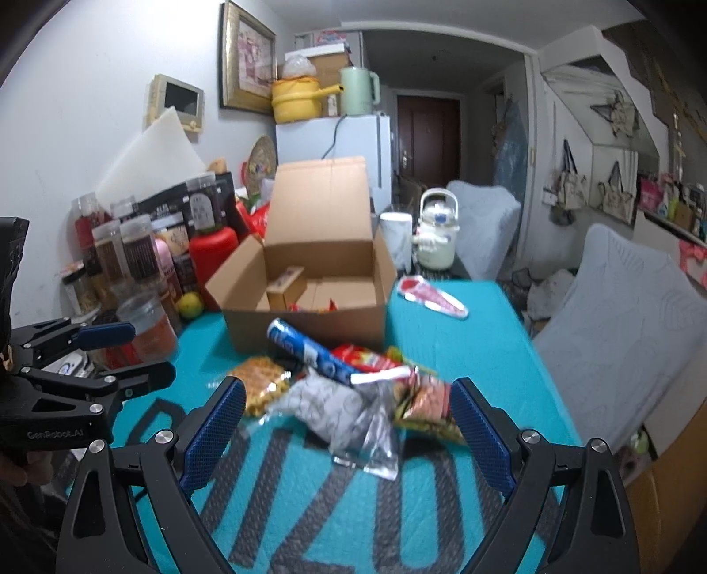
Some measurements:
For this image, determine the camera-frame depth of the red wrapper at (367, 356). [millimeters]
344 mm

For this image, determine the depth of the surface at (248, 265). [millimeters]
473 mm

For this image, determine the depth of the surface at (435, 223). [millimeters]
592 mm

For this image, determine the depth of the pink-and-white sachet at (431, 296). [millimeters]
502 mm

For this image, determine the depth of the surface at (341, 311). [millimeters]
348 mm

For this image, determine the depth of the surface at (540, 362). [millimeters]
328 mm

